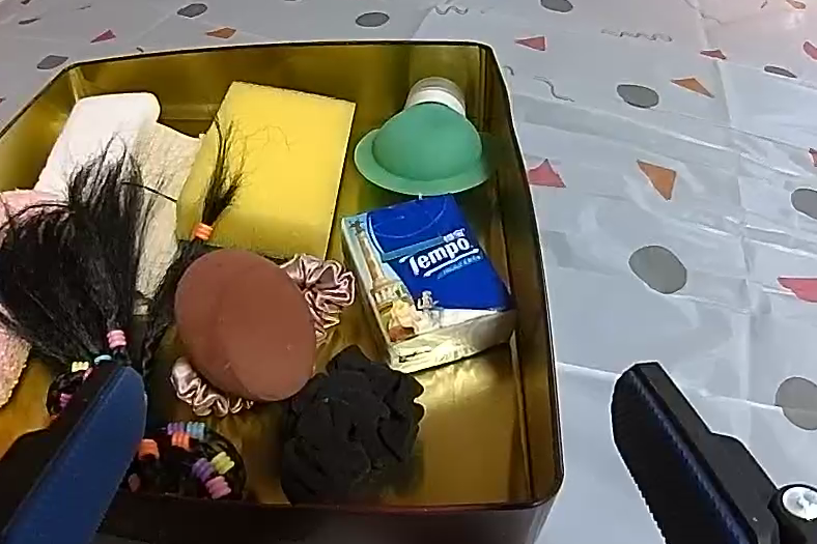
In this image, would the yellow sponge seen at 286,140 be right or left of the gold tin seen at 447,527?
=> Left.
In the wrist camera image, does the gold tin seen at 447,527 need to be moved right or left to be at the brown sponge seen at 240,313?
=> Left.
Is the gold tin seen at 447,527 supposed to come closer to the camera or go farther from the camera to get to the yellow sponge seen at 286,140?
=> Farther.
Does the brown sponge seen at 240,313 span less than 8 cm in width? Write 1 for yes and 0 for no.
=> 1
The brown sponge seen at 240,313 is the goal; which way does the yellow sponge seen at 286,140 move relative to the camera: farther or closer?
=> Closer.
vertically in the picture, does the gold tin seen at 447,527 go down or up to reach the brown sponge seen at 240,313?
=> Up.
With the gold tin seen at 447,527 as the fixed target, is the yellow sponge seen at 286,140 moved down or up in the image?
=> Down.
